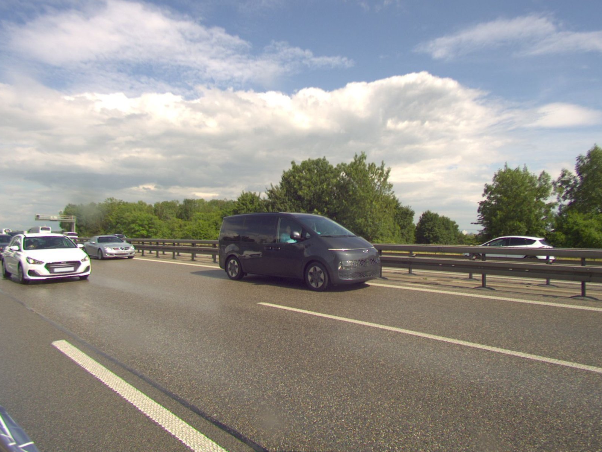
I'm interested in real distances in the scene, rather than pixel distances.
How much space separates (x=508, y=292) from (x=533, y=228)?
1087 inches

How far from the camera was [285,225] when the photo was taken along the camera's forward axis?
9.74 meters

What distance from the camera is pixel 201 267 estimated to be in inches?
601

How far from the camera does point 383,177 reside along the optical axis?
43.7 m

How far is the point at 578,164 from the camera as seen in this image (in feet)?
104

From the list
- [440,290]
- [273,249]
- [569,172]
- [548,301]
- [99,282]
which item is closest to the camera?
[548,301]

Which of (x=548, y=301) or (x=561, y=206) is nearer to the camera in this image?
(x=548, y=301)

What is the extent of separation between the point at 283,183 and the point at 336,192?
9.46m

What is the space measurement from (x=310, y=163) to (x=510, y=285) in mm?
43834

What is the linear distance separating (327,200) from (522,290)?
3647cm

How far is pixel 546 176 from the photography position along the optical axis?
3117 centimetres

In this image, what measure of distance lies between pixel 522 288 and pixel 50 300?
36.0 ft

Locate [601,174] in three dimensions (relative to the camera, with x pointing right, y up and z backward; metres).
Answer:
(23.99, 3.99, -30.51)

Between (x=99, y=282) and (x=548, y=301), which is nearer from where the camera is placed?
(x=548, y=301)

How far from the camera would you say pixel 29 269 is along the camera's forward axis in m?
10.8

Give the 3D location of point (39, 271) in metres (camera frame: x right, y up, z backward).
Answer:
(-7.69, -1.30, -10.88)

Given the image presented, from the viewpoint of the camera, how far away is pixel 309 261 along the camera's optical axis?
900 centimetres

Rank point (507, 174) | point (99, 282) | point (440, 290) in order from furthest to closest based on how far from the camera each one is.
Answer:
point (507, 174)
point (99, 282)
point (440, 290)

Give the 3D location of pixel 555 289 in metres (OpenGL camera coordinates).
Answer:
(6.33, -1.53, -9.49)

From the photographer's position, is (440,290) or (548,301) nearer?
(548,301)

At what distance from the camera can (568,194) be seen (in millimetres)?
32333

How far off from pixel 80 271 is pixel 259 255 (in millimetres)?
6088

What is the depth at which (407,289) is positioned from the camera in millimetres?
9181
